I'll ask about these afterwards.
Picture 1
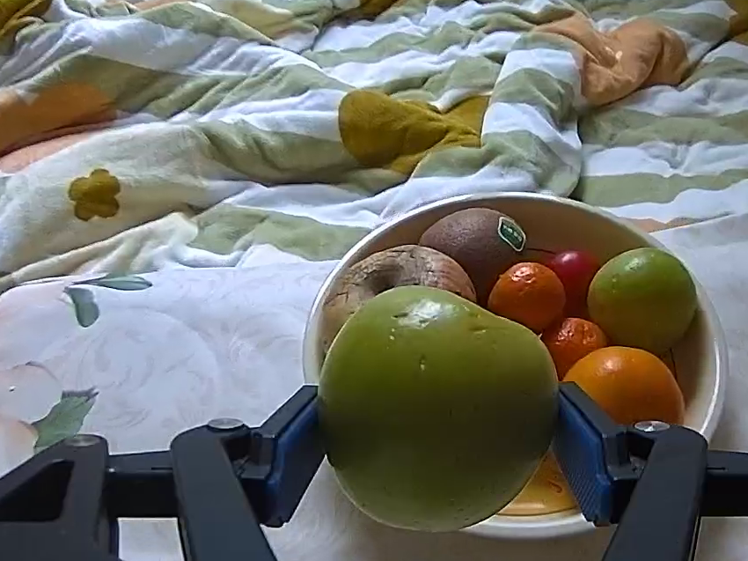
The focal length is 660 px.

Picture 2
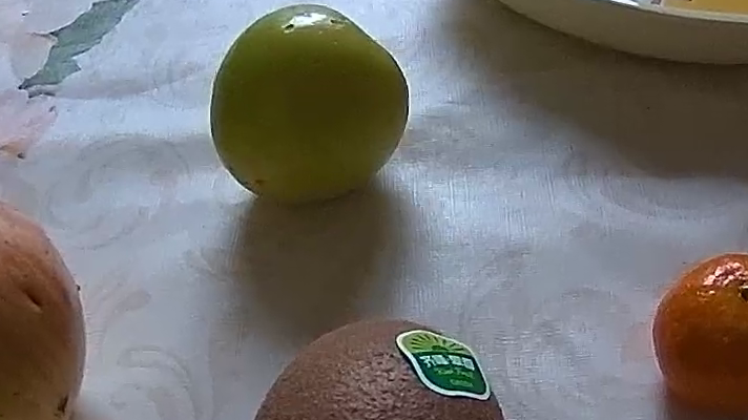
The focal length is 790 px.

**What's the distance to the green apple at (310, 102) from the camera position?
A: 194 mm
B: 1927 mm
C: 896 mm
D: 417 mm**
A

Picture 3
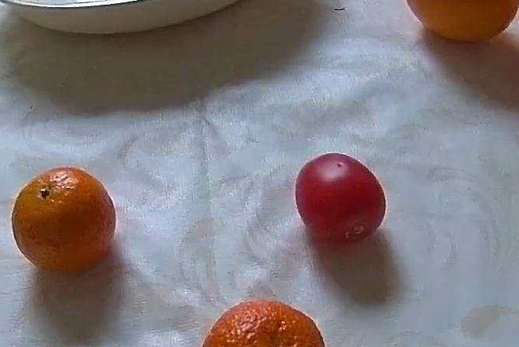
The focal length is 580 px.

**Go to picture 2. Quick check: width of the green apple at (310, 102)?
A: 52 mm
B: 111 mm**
A

